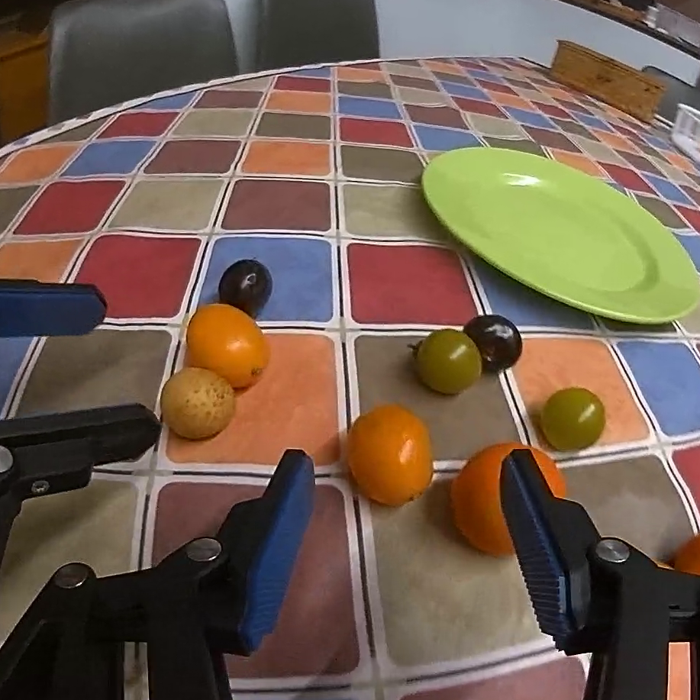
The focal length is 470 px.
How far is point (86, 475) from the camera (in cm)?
9.3
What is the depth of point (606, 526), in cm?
17.2
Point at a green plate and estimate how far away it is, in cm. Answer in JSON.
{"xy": [537, 218], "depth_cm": 34.1}
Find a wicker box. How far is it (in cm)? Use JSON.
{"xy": [610, 80], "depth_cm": 83.7}
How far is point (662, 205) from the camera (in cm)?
46.4
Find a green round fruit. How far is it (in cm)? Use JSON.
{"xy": [572, 418], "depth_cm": 18.6}
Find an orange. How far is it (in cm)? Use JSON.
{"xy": [224, 339], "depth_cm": 17.1}
